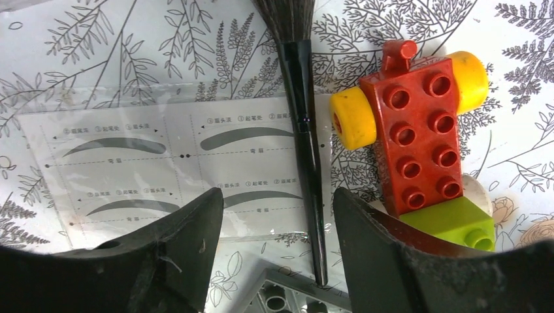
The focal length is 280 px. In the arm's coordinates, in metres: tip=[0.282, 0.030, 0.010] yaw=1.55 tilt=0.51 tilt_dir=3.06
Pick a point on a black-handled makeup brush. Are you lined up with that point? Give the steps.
Black-handled makeup brush: at (287, 14)
Spot straight below the gripper: (277, 187)
Offset right in the picture ≈ 0.004 m
Offset up in the picture ≈ 0.085 m
Picture right, in the arm's axes = (cos(yaw), sin(yaw)) = (cos(1.55), sin(1.55)) = (0.021, 1.000)
Picture up, in the arm's axes = (-sin(yaw), cos(yaw)) = (-1.000, 0.021)
Move = offset right * picture right + offset up * picture up = 0.004 * (0.021, 1.000) + 0.085 * (-1.000, 0.021) = (-0.085, 0.006) m
Goal = tip + move = (0.282, 0.030) + (-0.085, 0.006) = (0.197, 0.036) m
Length of the move = sqrt((-0.085)^2 + 0.006^2) = 0.085 m
Lined up (within 0.02 m)? 0.085 >= 0.02, so no
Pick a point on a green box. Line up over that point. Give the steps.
Green box: at (453, 220)
Spot straight below the gripper: (277, 187)
Offset right in the picture ≈ 0.073 m
Offset up in the picture ≈ 0.004 m
Picture right, in the arm's axes = (cos(yaw), sin(yaw)) = (cos(1.55), sin(1.55)) = (0.021, 1.000)
Picture up, in the arm's axes = (-sin(yaw), cos(yaw)) = (-1.000, 0.021)
Move = offset right * picture right + offset up * picture up = 0.073 * (0.021, 1.000) + 0.004 * (-1.000, 0.021) = (-0.002, 0.073) m
Goal = tip + move = (0.282, 0.030) + (-0.002, 0.073) = (0.280, 0.103) m
Length of the move = sqrt((-0.002)^2 + 0.073^2) = 0.073 m
Lined up to begin with (within 0.02 m)? 0.073 >= 0.02, so no
